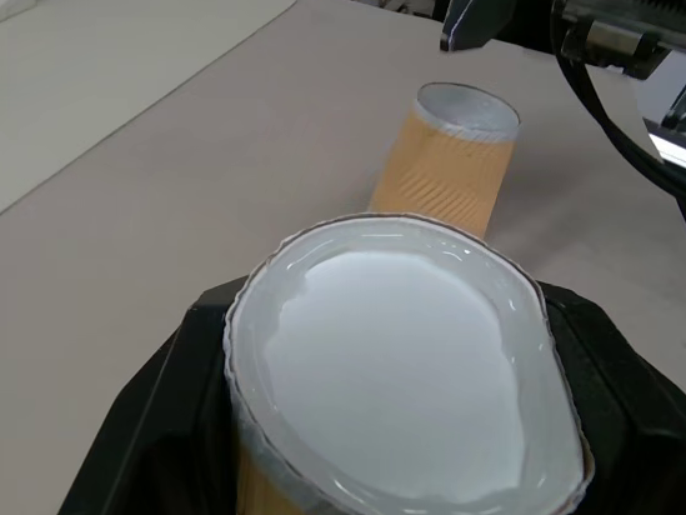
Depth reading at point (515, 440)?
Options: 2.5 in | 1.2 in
2.5 in
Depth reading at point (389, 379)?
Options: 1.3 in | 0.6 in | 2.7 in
2.7 in
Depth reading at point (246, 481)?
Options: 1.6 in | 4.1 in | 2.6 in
2.6 in
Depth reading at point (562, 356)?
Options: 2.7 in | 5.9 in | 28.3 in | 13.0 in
2.7 in
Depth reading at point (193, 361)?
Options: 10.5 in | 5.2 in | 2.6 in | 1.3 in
2.6 in
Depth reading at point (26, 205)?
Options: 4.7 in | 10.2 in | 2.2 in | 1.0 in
10.2 in
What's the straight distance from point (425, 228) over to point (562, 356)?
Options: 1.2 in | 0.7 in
1.2 in
